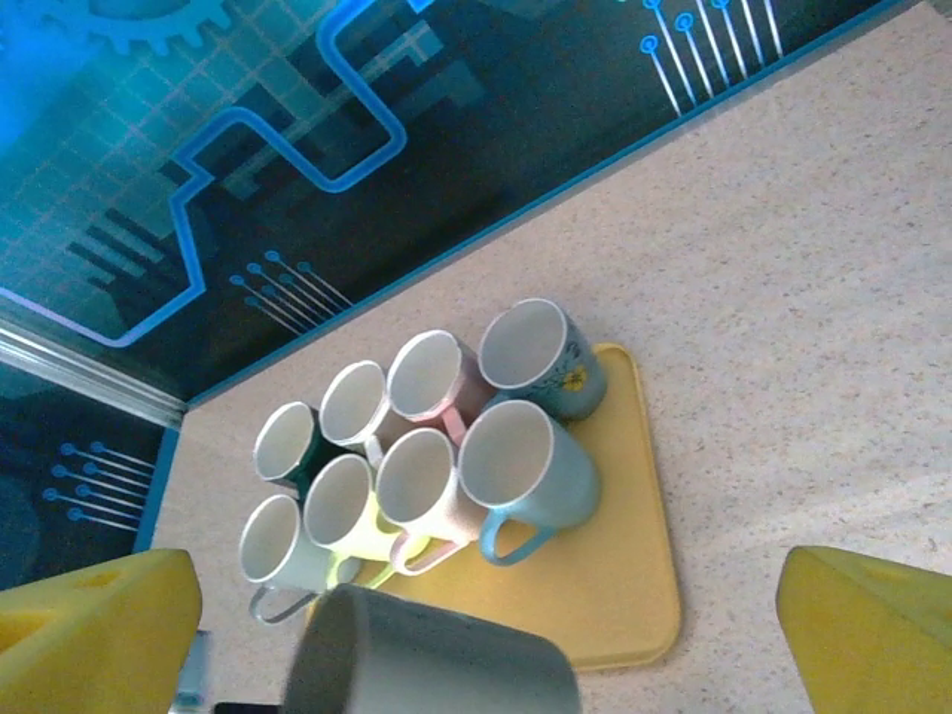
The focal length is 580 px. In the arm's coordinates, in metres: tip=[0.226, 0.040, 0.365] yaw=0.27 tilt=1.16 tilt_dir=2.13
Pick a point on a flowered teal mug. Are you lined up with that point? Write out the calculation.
Flowered teal mug: pixel (537, 357)
Where the gripper would land if lowered vertically: below the picture
Offset right in the picture ≈ -0.121 m
Offset up in the picture ≈ 0.249 m
Picture right, in the arm's axes = (cos(yaw), sin(yaw)) = (cos(0.27), sin(0.27)) = (0.964, 0.267)
Picture up, in the arm's axes = (-sin(yaw), cos(yaw)) = (-0.267, 0.964)
Move = offset right · picture right + offset up · picture up = -0.121 · (0.964, 0.267) + 0.249 · (-0.267, 0.964) = (-0.183, 0.208) m
Goal = tip + move = (0.226, 0.040) + (-0.183, 0.208) = (0.043, 0.248) m
Length of the move = √((-0.183)² + 0.208²) = 0.277 m
Lined up (within 0.02 m)? 0.277 ≥ 0.02, so no
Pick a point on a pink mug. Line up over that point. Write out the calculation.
Pink mug: pixel (438, 387)
Where the gripper would land if lowered vertically: below the picture
Offset right in the picture ≈ -0.213 m
Offset up in the picture ≈ 0.249 m
Picture right, in the arm's axes = (cos(yaw), sin(yaw)) = (cos(0.27), sin(0.27)) = (0.964, 0.267)
Picture up, in the arm's axes = (-sin(yaw), cos(yaw)) = (-0.267, 0.964)
Move = offset right · picture right + offset up · picture up = -0.213 · (0.964, 0.267) + 0.249 · (-0.267, 0.964) = (-0.272, 0.183) m
Goal = tip + move = (0.226, 0.040) + (-0.272, 0.183) = (-0.046, 0.223) m
Length of the move = √((-0.272)² + 0.183²) = 0.328 m
Lined up before the move (within 0.02 m)? 0.328 ≥ 0.02, so no
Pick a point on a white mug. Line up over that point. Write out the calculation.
White mug: pixel (421, 497)
Where the gripper would land if lowered vertically: below the picture
Offset right in the picture ≈ -0.239 m
Offset up in the picture ≈ 0.160 m
Picture right, in the arm's axes = (cos(yaw), sin(yaw)) = (cos(0.27), sin(0.27)) = (0.964, 0.267)
Picture up, in the arm's axes = (-sin(yaw), cos(yaw)) = (-0.267, 0.964)
Move = offset right · picture right + offset up · picture up = -0.239 · (0.964, 0.267) + 0.160 · (-0.267, 0.964) = (-0.273, 0.090) m
Goal = tip + move = (0.226, 0.040) + (-0.273, 0.090) = (-0.047, 0.130) m
Length of the move = √((-0.273)² + 0.090²) = 0.287 m
Lined up before the move (within 0.02 m)? 0.287 ≥ 0.02, so no
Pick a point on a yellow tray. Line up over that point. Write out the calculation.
Yellow tray: pixel (597, 591)
Where the gripper would land if lowered vertically: below the picture
Offset right in the picture ≈ -0.131 m
Offset up in the picture ≈ 0.087 m
Picture right, in the arm's axes = (cos(yaw), sin(yaw)) = (cos(0.27), sin(0.27)) = (0.964, 0.267)
Picture up, in the arm's axes = (-sin(yaw), cos(yaw)) = (-0.267, 0.964)
Move = offset right · picture right + offset up · picture up = -0.131 · (0.964, 0.267) + 0.087 · (-0.267, 0.964) = (-0.150, 0.049) m
Goal = tip + move = (0.226, 0.040) + (-0.150, 0.049) = (0.076, 0.089) m
Length of the move = √((-0.150)² + 0.049²) = 0.158 m
Lined up before the move (within 0.02 m)? 0.158 ≥ 0.02, so no
